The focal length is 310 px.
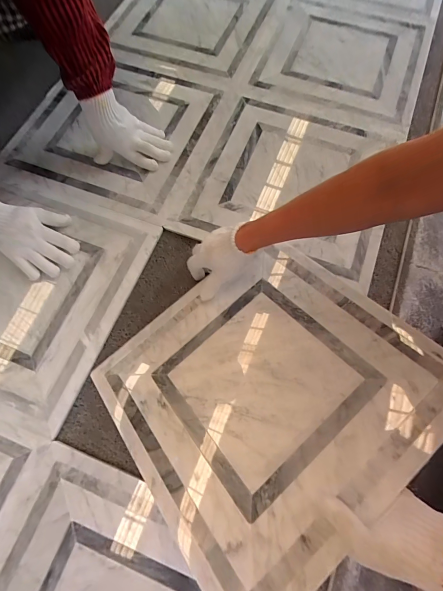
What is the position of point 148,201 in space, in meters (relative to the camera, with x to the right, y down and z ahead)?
(-0.146, -0.190, 0.622)

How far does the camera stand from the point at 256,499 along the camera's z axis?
1.207 ft

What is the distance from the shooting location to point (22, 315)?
0.549 metres

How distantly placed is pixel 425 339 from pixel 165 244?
456 millimetres

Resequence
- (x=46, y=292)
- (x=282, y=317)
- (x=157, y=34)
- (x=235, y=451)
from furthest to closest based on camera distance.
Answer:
(x=157, y=34) > (x=46, y=292) > (x=282, y=317) > (x=235, y=451)

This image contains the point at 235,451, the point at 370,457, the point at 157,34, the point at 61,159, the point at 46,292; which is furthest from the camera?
the point at 157,34

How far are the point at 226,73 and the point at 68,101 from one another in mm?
367

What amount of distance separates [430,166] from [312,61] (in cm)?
63.5

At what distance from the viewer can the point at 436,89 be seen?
69.8cm

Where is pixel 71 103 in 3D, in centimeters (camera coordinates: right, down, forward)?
(-33.8, -43.5, 70.0)

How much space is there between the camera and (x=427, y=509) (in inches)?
12.24

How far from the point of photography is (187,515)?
0.378m

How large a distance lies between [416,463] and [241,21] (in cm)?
98.7

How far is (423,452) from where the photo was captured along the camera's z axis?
344 mm

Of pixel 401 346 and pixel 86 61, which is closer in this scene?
pixel 401 346

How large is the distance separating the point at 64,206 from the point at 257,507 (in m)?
0.610

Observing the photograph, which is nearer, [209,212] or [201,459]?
[201,459]

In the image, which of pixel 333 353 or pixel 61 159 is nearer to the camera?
pixel 333 353

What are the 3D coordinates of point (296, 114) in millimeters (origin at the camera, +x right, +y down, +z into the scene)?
(166, -397, 667)

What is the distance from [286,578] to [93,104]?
739mm

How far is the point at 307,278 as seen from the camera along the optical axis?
0.497 meters

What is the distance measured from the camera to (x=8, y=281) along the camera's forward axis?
1.850ft

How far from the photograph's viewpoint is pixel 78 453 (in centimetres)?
48.7
